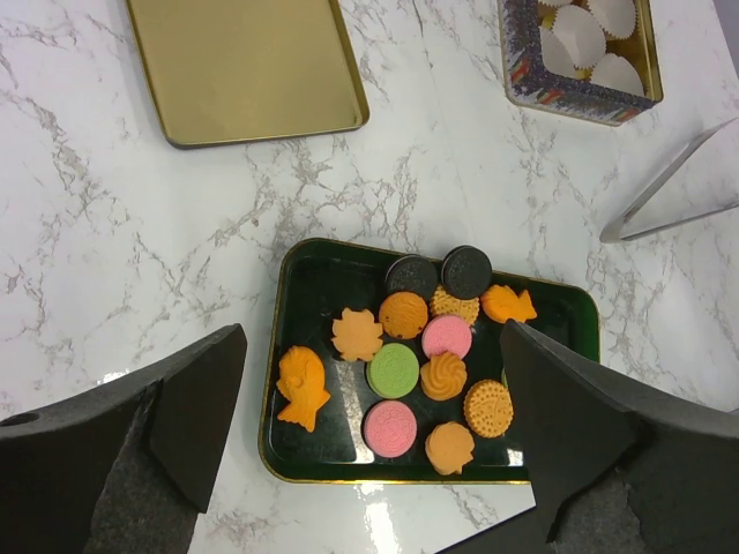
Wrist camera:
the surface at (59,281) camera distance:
309 millimeters.
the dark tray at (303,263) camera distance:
369 millimeters.
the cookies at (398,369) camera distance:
372 millimeters.
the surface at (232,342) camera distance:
136 millimeters.
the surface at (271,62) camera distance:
391 millimeters.
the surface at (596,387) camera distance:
90 millimeters.
